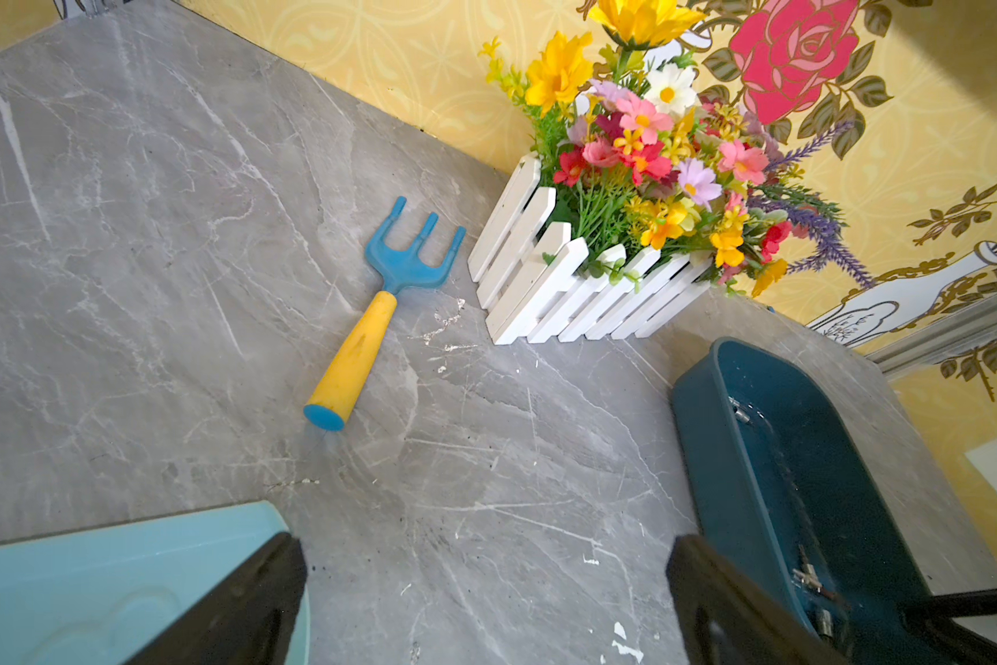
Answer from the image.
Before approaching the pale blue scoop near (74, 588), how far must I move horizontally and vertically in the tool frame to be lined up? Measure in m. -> left: 0.170 m; down: 0.073 m
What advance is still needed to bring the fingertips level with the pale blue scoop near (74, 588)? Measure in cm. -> 3.7 cm
